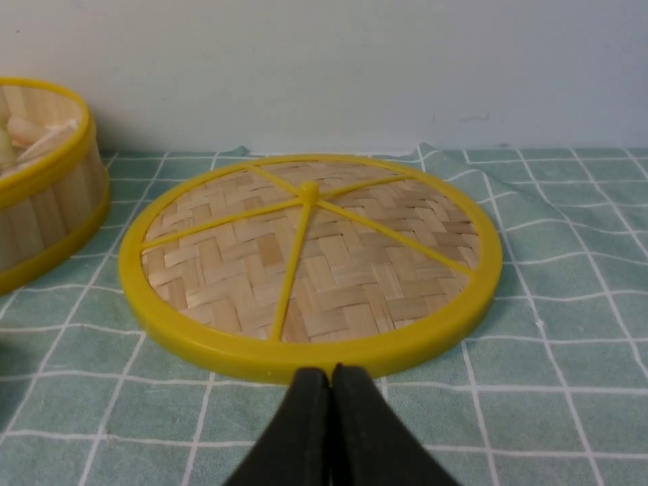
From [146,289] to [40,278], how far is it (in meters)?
0.091

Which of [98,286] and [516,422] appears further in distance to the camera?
[98,286]

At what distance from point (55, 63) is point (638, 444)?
1.839 feet

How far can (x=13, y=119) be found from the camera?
0.512 metres

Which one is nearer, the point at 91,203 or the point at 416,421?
the point at 416,421

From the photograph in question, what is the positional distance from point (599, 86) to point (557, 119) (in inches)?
1.66

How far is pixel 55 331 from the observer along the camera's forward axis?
13.79 inches

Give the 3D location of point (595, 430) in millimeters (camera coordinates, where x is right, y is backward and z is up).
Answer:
(42, -98, -29)

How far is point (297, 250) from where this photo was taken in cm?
38.1

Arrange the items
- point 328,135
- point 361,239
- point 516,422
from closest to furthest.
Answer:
point 516,422 < point 361,239 < point 328,135

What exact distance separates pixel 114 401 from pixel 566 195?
14.92 inches

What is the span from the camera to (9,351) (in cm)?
33.5

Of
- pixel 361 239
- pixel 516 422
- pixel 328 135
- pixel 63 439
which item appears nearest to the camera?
pixel 516 422

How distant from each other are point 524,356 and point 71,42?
0.445 m

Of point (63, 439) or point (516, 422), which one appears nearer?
point (516, 422)

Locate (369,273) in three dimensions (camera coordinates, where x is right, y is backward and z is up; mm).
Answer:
(27, -365, -18)

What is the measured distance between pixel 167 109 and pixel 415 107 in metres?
0.226

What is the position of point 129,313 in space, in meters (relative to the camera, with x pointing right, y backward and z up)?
(-0.117, -0.366, -0.043)

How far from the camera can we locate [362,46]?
1.718 ft

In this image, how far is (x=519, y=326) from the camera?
0.361 meters

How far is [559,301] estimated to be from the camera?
380 mm

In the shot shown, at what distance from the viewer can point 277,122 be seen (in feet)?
1.857

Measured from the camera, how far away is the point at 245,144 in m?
0.580
